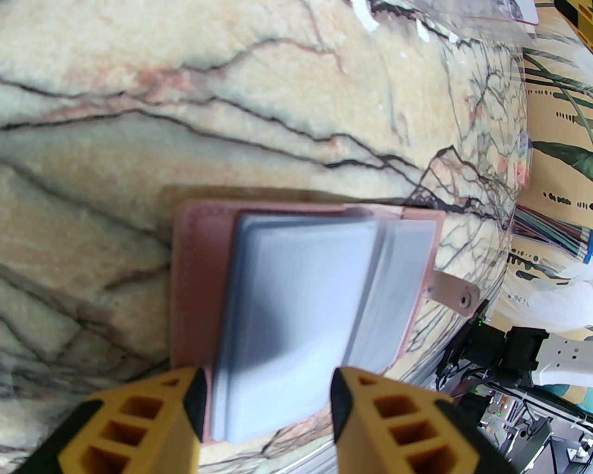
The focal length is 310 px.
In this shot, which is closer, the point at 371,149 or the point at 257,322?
the point at 257,322

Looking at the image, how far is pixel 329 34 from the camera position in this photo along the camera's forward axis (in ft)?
0.29

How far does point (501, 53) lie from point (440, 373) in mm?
422

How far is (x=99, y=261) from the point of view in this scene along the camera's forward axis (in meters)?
0.07

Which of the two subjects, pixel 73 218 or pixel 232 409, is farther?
pixel 232 409

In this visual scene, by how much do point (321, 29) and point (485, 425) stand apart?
145.9 centimetres

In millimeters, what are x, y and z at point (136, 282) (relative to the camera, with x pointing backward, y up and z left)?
(-75, -14, 35)

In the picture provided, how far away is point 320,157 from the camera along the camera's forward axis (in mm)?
102

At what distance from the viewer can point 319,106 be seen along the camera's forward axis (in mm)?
96

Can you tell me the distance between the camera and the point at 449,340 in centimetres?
31.6

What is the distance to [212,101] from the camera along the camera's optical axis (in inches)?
2.93

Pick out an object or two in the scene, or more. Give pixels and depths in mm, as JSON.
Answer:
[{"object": "pink card holder", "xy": [194, 278], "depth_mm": 81}]

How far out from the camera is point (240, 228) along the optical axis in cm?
8.1

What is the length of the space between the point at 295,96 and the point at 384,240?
7.0cm

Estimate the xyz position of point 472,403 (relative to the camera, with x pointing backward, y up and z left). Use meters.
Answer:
(-0.514, -0.424, -0.489)

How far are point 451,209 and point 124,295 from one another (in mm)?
205

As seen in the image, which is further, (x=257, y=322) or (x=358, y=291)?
(x=358, y=291)

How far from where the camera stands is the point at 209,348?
8.9 centimetres
